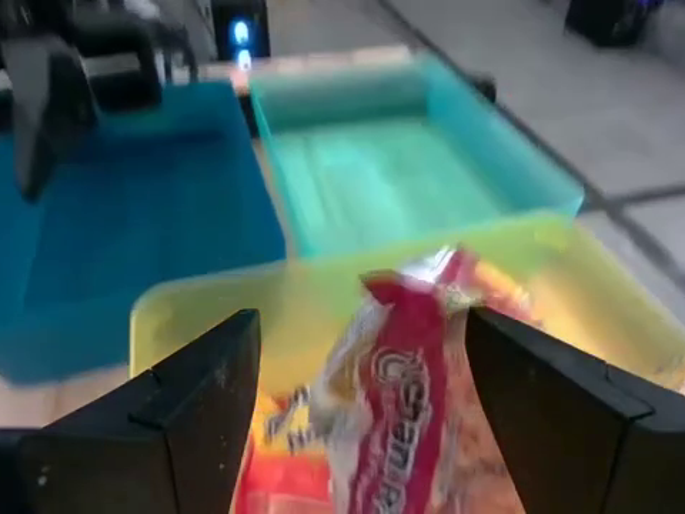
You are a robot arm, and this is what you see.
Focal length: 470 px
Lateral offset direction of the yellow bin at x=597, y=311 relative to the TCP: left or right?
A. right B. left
A. right
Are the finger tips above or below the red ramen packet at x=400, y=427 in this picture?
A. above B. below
A. above
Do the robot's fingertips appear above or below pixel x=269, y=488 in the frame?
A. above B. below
A. above
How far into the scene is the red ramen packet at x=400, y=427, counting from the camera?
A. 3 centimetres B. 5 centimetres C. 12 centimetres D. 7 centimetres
C. 12 centimetres
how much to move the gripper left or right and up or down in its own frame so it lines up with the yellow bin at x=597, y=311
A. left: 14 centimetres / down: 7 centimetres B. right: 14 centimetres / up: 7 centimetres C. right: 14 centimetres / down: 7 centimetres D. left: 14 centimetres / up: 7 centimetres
C. right: 14 centimetres / down: 7 centimetres
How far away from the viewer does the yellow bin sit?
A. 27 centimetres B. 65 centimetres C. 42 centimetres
A. 27 centimetres
